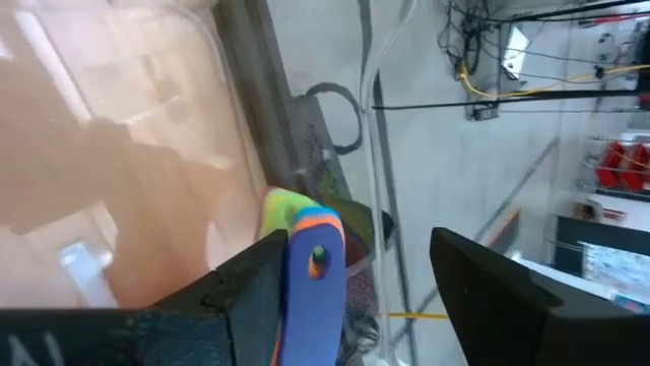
Question: Tell me if the spot at (300, 301) is beyond 0.66 ft from the camera.
[a] No
[b] Yes
Answer: a

Question: Tell me if the spot at (385, 179) is nearer to the camera than 8.4 ft.
[a] Yes
[b] No
Answer: a

Question: Depth estimate for the spot at (639, 193), please.
[a] 17 ft
[b] 86 ft
[c] 50 ft
[d] 29 ft
Answer: a

Question: Depth estimate for the spot at (635, 175), please.
[a] 25 ft
[b] 17 ft
[c] 11 ft
Answer: b

Question: Please report the distance between the lens and the spot at (556, 255).
[a] 16 ft
[b] 29 ft
Answer: a

Question: Find the real distance, not the image one, between the spot at (385, 179) and the spot at (300, 301).
[a] 2 ft
[b] 1 ft
[c] 3 ft
[d] 6 ft
Answer: d

Question: Can you tell how far the spot at (413, 257) is from the camera?
[a] 14 ft
[b] 28 ft
[c] 4 ft
[d] 7 ft
Answer: d

